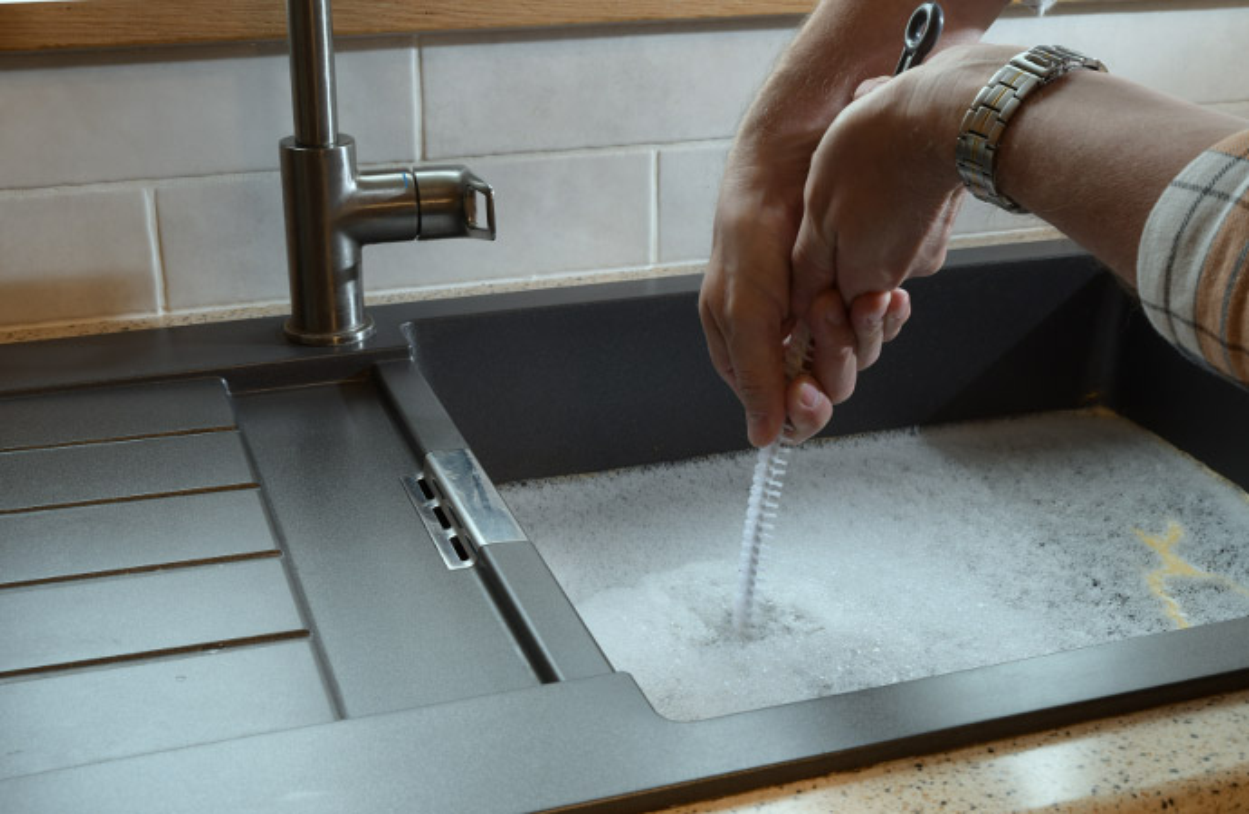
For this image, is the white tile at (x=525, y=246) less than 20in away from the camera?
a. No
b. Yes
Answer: a
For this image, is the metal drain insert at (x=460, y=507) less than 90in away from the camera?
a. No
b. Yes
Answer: b
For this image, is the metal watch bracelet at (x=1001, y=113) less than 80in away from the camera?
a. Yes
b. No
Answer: a
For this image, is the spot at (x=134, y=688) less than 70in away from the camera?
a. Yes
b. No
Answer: a
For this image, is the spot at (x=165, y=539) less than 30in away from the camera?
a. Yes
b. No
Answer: b
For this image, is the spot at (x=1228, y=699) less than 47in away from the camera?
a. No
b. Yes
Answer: b
